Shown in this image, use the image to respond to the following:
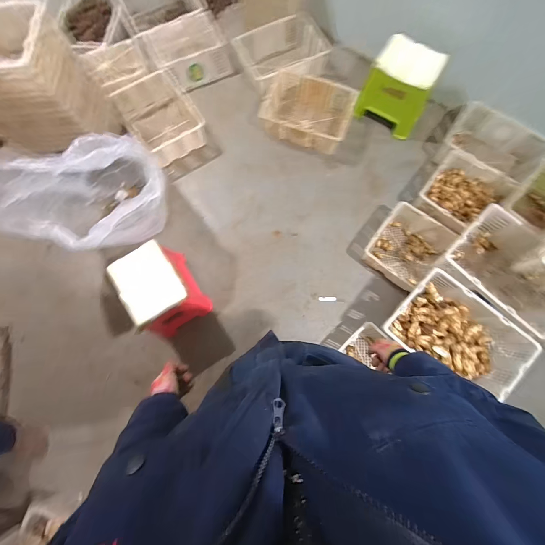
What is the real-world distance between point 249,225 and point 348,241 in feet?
1.749

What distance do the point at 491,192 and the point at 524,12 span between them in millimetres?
867

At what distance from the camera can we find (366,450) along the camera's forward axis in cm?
17.8

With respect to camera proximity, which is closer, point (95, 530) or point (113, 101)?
point (95, 530)

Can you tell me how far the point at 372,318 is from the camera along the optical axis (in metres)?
1.251

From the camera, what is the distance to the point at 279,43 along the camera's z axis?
1.587 m

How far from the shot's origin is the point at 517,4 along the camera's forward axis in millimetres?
1231

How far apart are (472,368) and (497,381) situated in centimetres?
10.4

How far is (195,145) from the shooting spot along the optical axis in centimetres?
144.4

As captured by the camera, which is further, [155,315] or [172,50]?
[172,50]

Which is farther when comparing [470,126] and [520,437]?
[470,126]

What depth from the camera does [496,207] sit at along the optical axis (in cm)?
106.9

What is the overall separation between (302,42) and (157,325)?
71.14 inches

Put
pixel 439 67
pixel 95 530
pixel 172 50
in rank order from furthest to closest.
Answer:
pixel 172 50 → pixel 439 67 → pixel 95 530

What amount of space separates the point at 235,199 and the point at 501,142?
1524 millimetres

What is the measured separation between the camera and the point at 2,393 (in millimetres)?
1238

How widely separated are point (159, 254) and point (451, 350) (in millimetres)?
1214

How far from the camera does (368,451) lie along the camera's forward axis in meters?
0.178

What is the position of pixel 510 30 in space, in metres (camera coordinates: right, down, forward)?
(1.217, -1.239, 1.317)

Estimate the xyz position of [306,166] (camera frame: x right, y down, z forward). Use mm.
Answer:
(193, -594, 1448)

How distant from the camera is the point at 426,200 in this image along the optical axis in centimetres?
125.9

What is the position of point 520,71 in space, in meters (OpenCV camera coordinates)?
(1.312, -1.065, 1.365)

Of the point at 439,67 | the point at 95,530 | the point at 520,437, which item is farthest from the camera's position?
the point at 439,67
